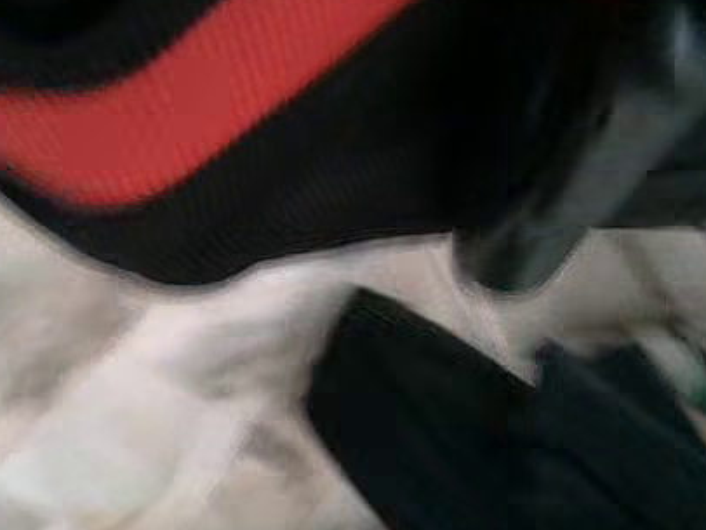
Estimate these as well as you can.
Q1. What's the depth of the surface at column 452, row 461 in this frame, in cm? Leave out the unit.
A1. 89.4

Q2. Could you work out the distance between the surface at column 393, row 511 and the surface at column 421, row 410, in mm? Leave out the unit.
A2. 165

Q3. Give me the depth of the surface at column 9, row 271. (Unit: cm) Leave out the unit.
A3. 81.5

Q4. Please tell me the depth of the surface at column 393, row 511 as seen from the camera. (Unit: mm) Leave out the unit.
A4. 968

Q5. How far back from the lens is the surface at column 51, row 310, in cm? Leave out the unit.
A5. 86.4

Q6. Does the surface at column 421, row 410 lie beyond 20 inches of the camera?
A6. Yes

